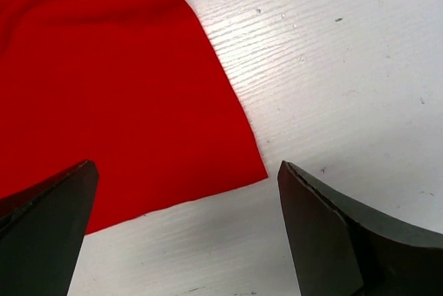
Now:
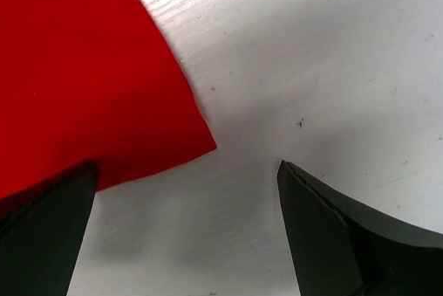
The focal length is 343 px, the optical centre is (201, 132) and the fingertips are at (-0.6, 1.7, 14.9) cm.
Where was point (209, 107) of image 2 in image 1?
[264, 153]
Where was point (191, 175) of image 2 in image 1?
[247, 196]
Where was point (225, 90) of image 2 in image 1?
[276, 143]
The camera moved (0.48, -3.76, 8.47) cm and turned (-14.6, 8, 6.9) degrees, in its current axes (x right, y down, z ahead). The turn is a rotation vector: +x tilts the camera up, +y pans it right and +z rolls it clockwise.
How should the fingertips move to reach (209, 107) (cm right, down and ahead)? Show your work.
Same point in image 1: (264, 153)
Lens distortion: small
Without the rotation = (264, 153) rotated by (14.6, -8, -6.9) degrees = (213, 60)
Parallax in y = 60 − 107 = -47 px
Pixels from centre = 60 − 132 = -72 px
Depth = (focal length × move down − pixels from centre × move ahead) / parallax = (343 × (-3.76) − (-72) × 8.47) / (-47) = (-1289.68 − (-609.84)) / (-47) = -679.84 / (-47) = 14.5 cm
Right of the camera = (x − centre x) × depth / focal length = (209 − 201) × 14.5 / 343 = 0.3 cm
Down from the camera = (y − centre y) × depth / focal length = (107 − 132) × 14.5 / 343 = -1.1 cm
From the fingertips = (right, down, depth) − fingertips = (0.3, -1.1, 14.5) − (-0.6, 1.7, 14.9) = (0.9, -2.8, -0.4) cm
Would closing now pinch that exact spot? no
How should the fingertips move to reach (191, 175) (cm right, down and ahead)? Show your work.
Same point in image 1: (247, 196)
Lens distortion: small
Without the rotation = (247, 196) rotated by (14.6, -8, -6.9) degrees = (200, 105)
Parallax in y = 105 − 175 = -70 px
Pixels from centre = 105 − 132 = -27 px
Depth = (focal length × move down − pixels from centre × move ahead) / parallax = (343 × (-3.76) − (-27) × 8.47) / (-70) = (-1289.68 − (-228.69)) / (-70) = -1060.99 / (-70) = 15.2 cm
Right of the camera = (x − centre x) × depth / focal length = (191 − 201) × 15.2 / 343 = -0.4 cm
Down from the camera = (y − centre y) × depth / focal length = (175 − 132) × 15.2 / 343 = 1.9 cm
From the fingertips = (right, down, depth) − fingertips = (-0.4, 1.9, 15.2) − (-0.6, 1.7, 14.9) = (0.2, 0.2, 0.3) cm
Would closing now pinch that exact spot? yes
